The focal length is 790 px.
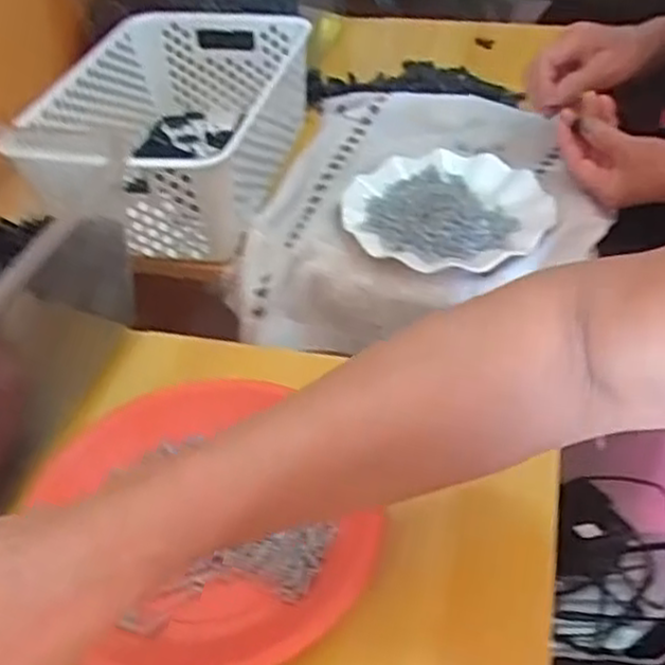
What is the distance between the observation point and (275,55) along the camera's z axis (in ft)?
2.837

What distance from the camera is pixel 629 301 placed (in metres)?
0.336

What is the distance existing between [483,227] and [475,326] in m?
0.356

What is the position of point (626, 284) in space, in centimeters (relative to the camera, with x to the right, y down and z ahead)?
(13.0, -2.1, 34.5)

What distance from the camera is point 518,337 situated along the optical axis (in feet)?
1.123

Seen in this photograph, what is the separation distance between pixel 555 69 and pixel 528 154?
89 millimetres

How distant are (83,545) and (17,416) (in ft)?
0.953

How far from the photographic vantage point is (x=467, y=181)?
0.780 metres

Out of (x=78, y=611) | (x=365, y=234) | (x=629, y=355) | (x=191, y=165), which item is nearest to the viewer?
(x=78, y=611)

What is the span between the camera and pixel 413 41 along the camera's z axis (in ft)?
3.548

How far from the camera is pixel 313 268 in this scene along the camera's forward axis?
0.680 meters

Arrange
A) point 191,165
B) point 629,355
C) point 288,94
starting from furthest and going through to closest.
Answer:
1. point 288,94
2. point 191,165
3. point 629,355

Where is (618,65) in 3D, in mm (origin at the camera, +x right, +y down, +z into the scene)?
(275, -256, 750)

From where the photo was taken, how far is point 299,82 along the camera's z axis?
84.8 centimetres

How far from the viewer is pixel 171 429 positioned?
49.8cm

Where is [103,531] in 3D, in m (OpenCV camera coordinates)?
(-0.080, 0.069, 0.280)

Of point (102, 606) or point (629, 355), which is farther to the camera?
point (629, 355)

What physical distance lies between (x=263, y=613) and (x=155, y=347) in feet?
0.767

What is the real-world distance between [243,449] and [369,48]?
91.9 cm

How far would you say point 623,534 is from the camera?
2.431ft

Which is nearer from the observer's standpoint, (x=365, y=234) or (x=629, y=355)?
(x=629, y=355)

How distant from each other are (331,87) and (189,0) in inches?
7.38
